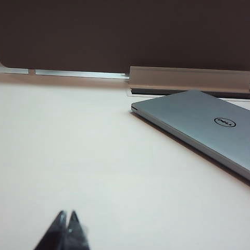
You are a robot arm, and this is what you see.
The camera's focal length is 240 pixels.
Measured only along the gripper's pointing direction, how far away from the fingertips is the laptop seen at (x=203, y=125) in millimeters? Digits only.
351
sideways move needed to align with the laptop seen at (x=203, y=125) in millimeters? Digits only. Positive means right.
231
